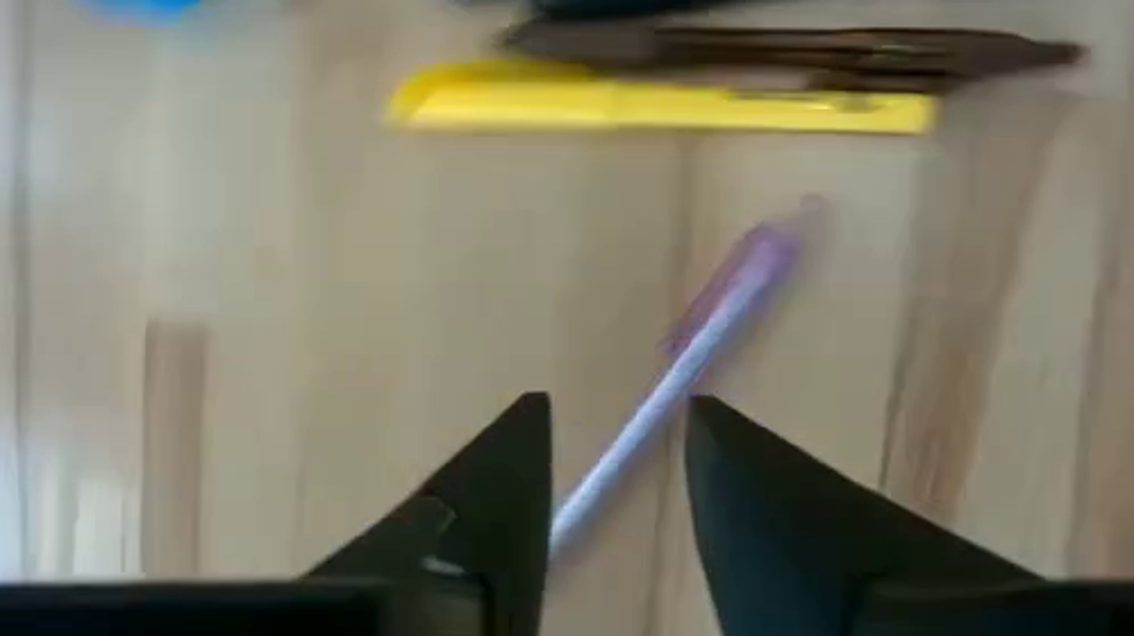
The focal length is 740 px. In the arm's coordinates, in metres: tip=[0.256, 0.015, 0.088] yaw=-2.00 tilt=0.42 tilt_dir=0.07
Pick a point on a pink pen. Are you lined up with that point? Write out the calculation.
Pink pen: at (694, 346)
Going straight down, the gripper lands at: (661, 374)
Gap right in the image ≈ 0.008 m
Gap up in the image ≈ 0.008 m
Image right, in the arm's axes = (cos(yaw), sin(yaw)) = (cos(-2.00), sin(-2.00)) = (-0.416, -0.909)
Image up, in the arm's axes = (-sin(yaw), cos(yaw)) = (0.909, -0.416)
Move = gap right × image right + gap up × image up = 0.008 × (-0.416, -0.909) + 0.008 × (0.909, -0.416) = (0.004, -0.011) m
New position = tip + move = (0.256, 0.015) + (0.004, -0.011) = (0.260, 0.004) m
Length of the move = √(0.004² + (-0.011)²) = 0.012 m
Lined up (within 0.02 m)? 0.012 < 0.02, so yes
